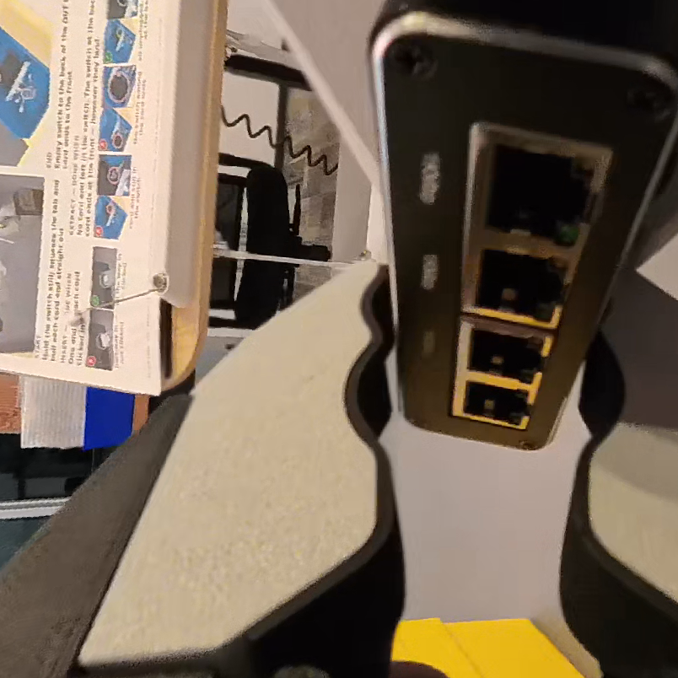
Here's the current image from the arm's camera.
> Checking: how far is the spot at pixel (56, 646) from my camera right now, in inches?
approx. 2.8 in
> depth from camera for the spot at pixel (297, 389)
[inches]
approx. 3.8 in
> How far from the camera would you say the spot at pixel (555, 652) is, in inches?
approx. 12.4 in
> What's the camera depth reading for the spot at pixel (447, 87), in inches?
approx. 2.3 in
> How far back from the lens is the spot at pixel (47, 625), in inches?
approx. 2.8 in
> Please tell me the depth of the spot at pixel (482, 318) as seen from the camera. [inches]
approx. 3.4 in
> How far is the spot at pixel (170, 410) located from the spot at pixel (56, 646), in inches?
approx. 1.3 in
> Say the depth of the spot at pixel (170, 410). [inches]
approx. 3.8 in
